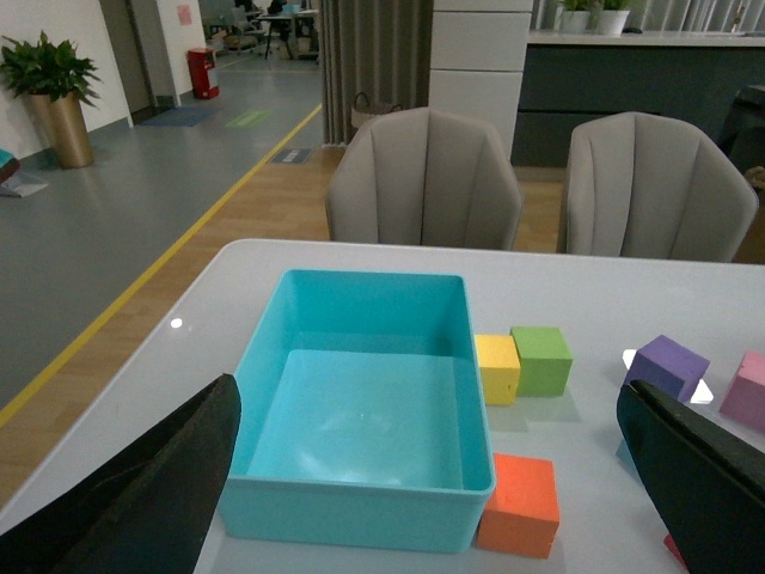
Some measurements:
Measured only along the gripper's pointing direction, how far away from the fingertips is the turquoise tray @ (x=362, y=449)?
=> Still 28.2 cm.
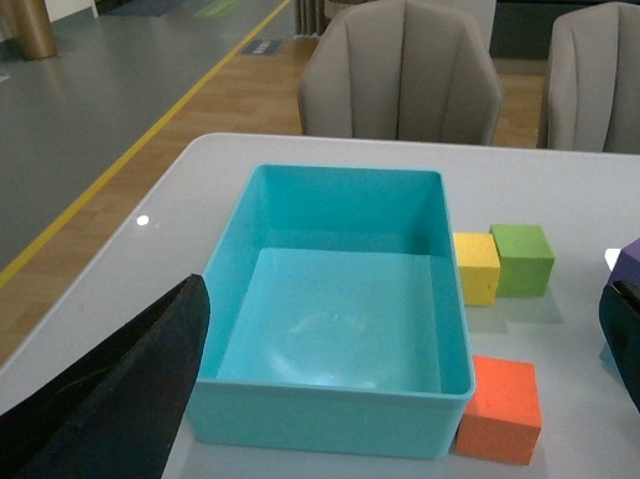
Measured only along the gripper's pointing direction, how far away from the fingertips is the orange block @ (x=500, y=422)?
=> Still 16.5 cm.
